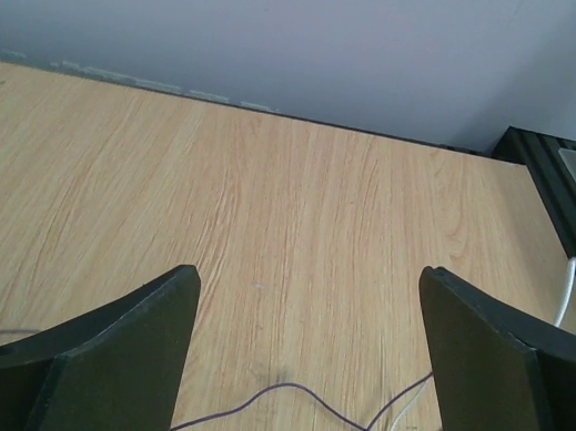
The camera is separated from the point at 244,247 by 35.6 cm.
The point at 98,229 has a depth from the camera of 34.5 cm.
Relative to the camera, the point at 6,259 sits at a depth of 31.3 cm.
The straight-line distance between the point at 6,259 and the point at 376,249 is 28.7 cm.
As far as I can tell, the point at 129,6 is 50.0 cm from the camera.
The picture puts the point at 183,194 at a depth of 38.8 cm.
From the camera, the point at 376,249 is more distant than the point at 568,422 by 31.8 cm.
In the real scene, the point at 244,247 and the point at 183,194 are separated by 7.9 cm, point to point.
